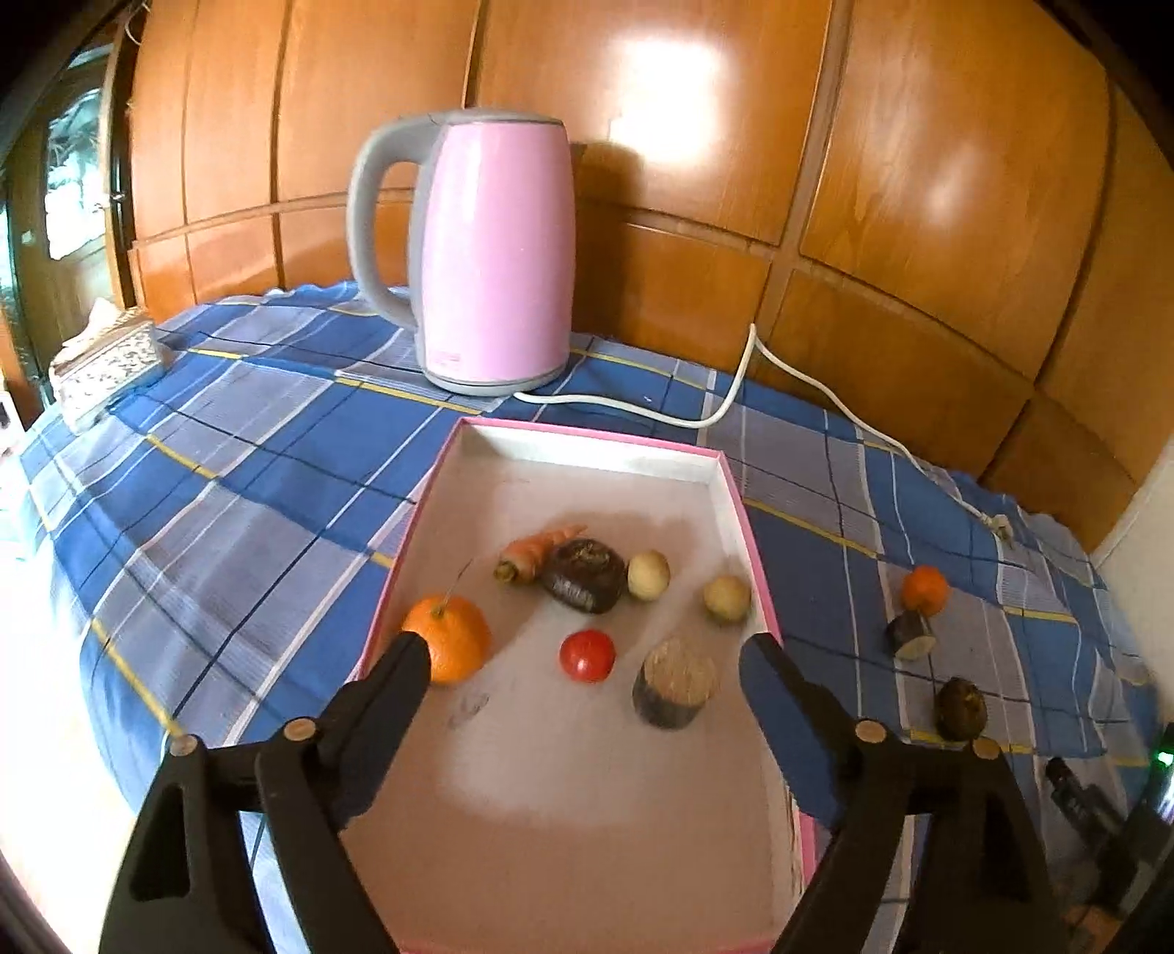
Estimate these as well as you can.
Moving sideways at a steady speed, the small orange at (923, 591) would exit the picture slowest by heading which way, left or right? left
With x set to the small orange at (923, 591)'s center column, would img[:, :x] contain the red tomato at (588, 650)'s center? yes
